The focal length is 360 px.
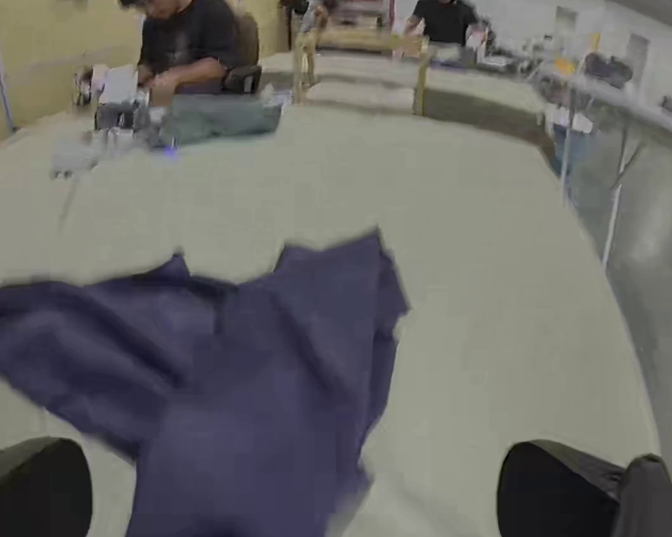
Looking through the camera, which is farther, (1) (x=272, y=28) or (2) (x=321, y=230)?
(1) (x=272, y=28)

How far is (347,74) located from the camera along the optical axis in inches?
67.88

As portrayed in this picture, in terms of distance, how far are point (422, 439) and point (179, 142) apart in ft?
2.64

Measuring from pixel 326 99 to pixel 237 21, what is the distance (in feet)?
1.96

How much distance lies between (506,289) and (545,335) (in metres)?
0.08

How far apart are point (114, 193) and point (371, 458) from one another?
25.20 inches

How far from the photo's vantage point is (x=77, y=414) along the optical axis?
0.25 meters

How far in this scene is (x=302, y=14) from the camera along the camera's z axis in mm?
2892

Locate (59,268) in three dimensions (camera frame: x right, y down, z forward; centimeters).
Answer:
(-39.8, 0.0, 42.1)

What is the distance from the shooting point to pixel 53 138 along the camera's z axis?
957 millimetres

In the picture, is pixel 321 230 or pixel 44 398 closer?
pixel 44 398

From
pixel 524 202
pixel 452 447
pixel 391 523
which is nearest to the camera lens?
pixel 391 523

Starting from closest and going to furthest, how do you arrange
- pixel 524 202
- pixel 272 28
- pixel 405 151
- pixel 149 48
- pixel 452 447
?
pixel 452 447
pixel 524 202
pixel 405 151
pixel 149 48
pixel 272 28

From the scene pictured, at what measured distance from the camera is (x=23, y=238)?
479mm

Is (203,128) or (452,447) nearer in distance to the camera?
(452,447)

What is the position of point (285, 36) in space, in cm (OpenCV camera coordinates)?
(-44.1, -227.7, 305.9)

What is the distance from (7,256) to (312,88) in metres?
1.48

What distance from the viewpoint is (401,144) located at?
2.699 ft

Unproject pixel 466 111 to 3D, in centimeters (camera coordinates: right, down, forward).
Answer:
(64.0, -75.0, 157.9)

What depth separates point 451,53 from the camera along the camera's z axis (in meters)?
2.43

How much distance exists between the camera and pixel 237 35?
1343 millimetres

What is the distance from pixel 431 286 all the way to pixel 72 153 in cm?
80.3

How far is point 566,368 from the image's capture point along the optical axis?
0.34m
